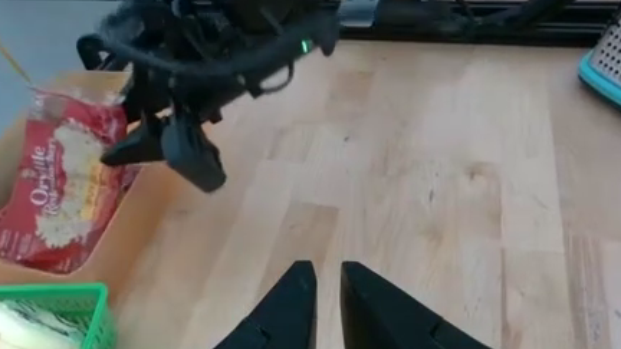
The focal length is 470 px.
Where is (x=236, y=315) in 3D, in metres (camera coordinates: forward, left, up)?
(0.363, 0.059, -0.112)

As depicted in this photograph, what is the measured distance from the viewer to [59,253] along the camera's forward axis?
0.375m

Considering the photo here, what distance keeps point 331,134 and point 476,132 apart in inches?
5.77

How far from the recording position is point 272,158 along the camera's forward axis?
484mm

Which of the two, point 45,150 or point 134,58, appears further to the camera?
point 45,150

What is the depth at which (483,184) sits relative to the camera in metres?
0.435

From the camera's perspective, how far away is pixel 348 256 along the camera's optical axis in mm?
394

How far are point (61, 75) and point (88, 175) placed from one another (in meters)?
0.205

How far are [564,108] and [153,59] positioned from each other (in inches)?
16.16

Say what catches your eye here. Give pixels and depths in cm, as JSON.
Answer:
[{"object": "bag", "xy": [53, 178], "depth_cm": 39.3}]

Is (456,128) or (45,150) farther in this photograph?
(456,128)

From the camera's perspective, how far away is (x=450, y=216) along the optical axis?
0.414m

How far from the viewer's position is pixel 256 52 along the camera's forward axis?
31.4cm

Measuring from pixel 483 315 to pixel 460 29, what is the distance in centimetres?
37.2

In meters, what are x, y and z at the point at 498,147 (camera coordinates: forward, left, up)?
(0.466, -0.181, 0.026)

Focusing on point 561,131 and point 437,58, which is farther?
point 437,58

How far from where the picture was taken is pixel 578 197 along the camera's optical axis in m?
0.416

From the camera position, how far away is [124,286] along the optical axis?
15.31 inches
